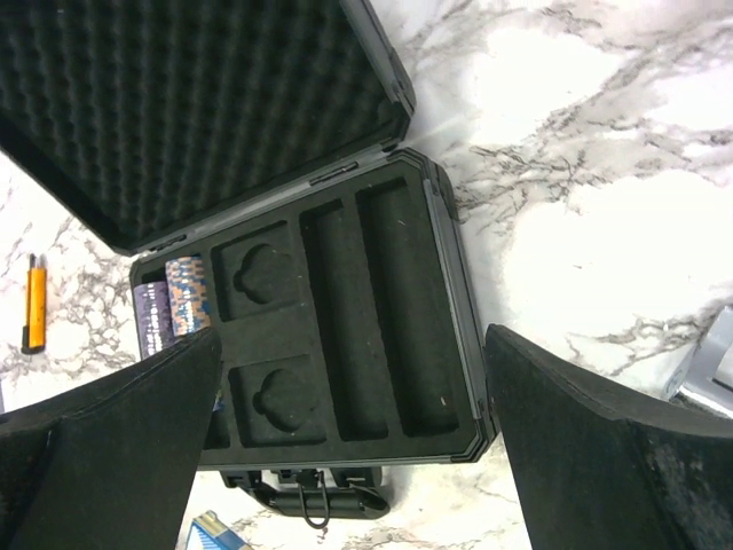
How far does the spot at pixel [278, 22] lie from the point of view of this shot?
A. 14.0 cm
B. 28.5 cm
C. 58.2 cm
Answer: B
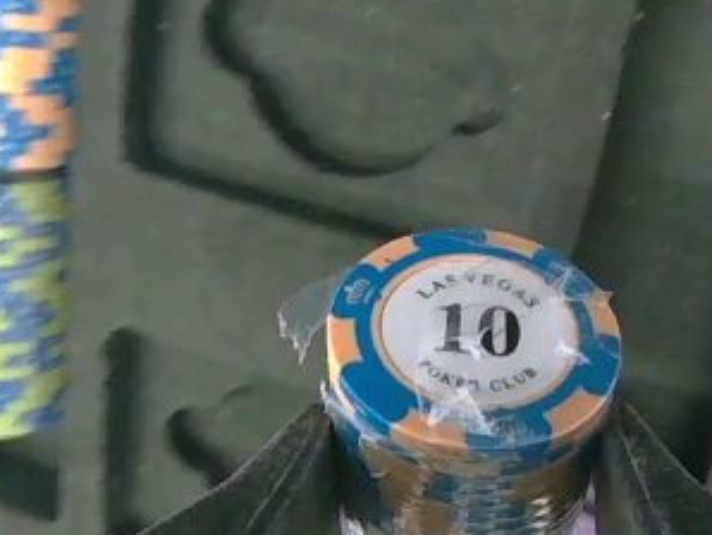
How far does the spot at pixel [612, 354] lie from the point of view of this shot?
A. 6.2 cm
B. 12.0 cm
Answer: B
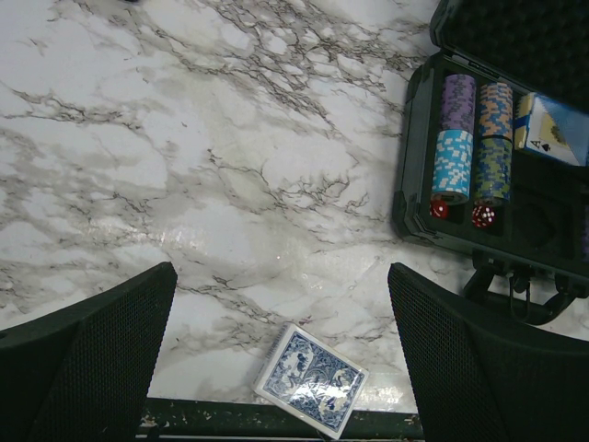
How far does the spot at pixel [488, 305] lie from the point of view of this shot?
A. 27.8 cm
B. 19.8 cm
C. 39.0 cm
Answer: C
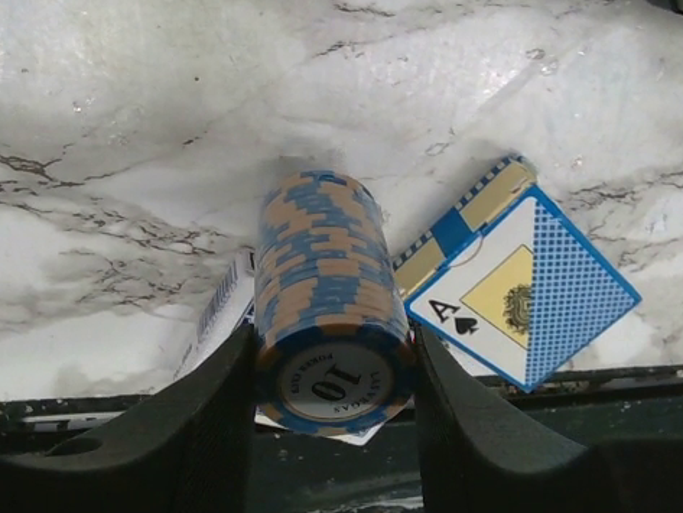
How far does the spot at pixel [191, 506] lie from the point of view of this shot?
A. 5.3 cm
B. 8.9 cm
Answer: B
